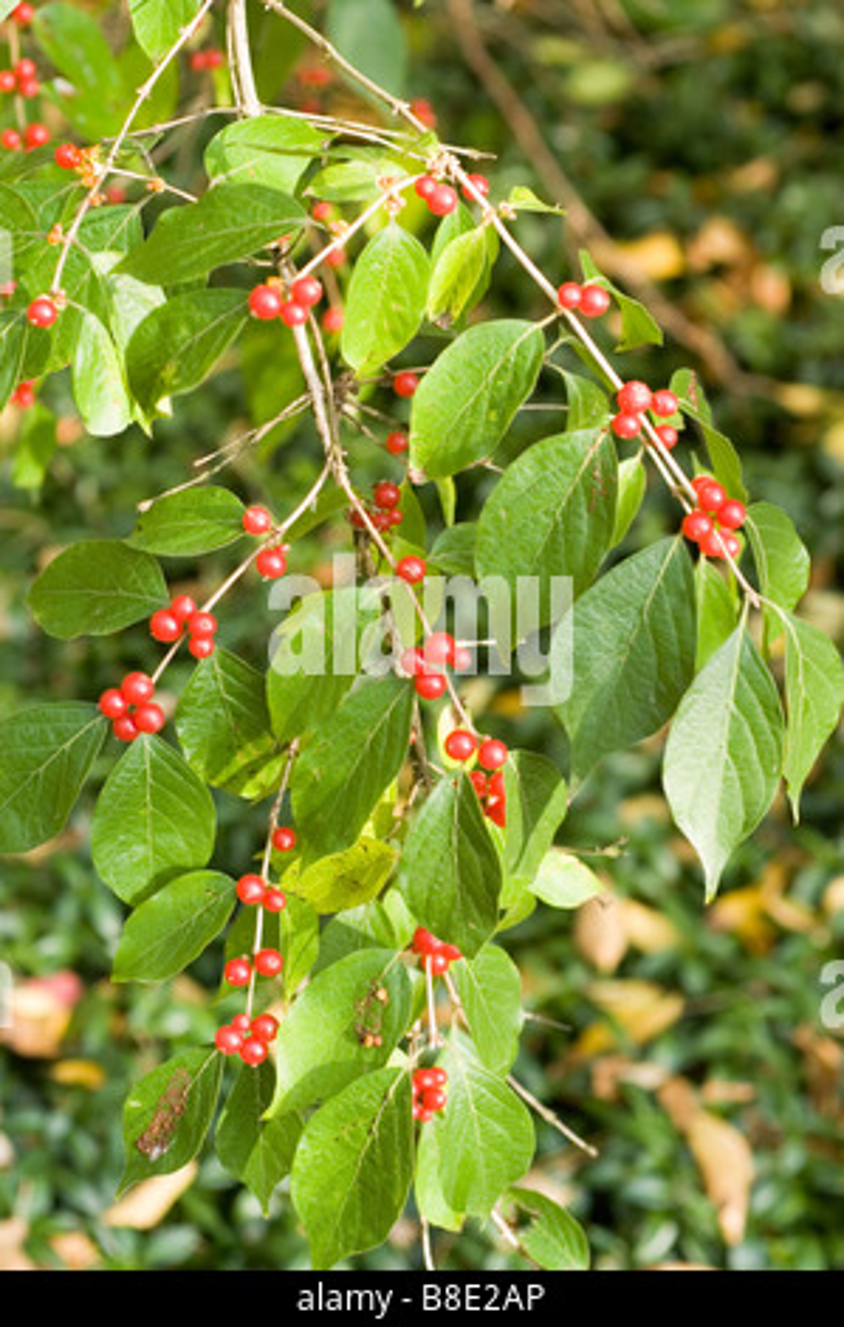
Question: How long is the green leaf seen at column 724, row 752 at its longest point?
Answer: Around 4.5 centimeters, longest side.

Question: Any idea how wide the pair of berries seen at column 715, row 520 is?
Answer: Something like 1.1 centimeters.

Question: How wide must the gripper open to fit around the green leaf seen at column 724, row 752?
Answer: Roughly 1.9 centimeters.

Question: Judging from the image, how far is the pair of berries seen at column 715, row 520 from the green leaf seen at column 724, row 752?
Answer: The distance is about 4.6 centimeters.

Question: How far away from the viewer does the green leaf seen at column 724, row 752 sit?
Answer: About 36.1 centimeters from the camera.

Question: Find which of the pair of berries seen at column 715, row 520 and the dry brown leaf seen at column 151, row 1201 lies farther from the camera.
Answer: The dry brown leaf is the more distant one.

